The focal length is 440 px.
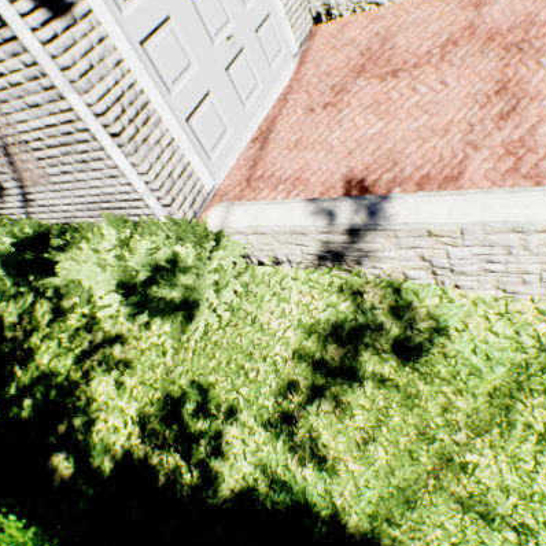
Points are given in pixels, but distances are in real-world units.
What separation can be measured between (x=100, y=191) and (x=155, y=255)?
1144 mm

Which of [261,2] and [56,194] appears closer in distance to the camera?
[56,194]

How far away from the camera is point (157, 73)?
4.49 meters

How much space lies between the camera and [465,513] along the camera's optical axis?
3280mm

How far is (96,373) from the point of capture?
5080 millimetres

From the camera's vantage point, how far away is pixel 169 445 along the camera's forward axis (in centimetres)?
433

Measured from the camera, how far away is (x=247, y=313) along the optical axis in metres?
4.48

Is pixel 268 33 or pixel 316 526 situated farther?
pixel 268 33

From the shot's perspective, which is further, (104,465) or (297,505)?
(104,465)

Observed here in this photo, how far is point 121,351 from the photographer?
16.3 ft

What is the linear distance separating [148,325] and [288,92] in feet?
13.9

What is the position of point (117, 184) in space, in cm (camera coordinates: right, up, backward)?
(-170, 98, -472)

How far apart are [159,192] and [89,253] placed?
122 centimetres

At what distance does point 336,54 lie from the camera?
6823 millimetres

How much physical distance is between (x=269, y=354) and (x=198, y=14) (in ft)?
13.2

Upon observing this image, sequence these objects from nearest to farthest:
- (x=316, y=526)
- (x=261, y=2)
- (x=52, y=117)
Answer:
(x=316, y=526) → (x=52, y=117) → (x=261, y=2)

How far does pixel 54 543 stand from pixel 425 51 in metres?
6.61

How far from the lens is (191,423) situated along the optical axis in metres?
4.28

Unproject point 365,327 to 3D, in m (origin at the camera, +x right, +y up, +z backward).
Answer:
(0.85, -0.48, -4.11)

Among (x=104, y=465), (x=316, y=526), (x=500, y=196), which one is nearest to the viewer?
(x=500, y=196)

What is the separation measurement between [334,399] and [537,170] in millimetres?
2891

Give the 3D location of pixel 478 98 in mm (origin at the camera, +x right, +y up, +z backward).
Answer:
(2364, 2026, -4923)

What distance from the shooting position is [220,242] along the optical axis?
4.67m
